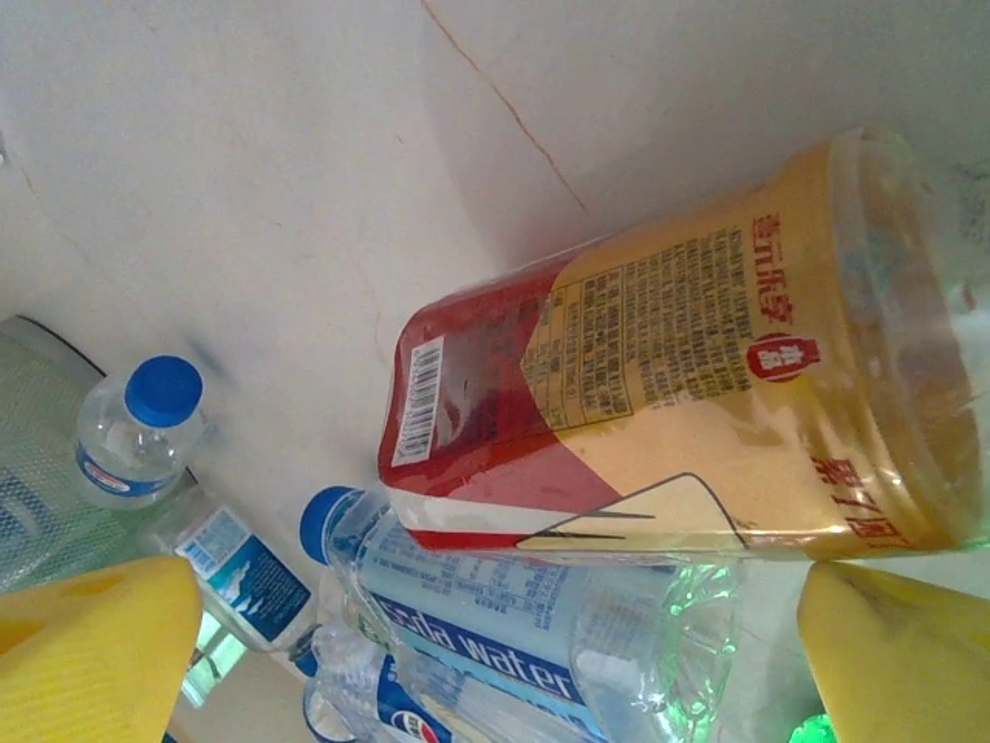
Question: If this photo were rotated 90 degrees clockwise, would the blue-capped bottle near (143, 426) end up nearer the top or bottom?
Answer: top

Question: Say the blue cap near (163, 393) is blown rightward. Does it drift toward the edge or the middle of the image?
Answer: the middle

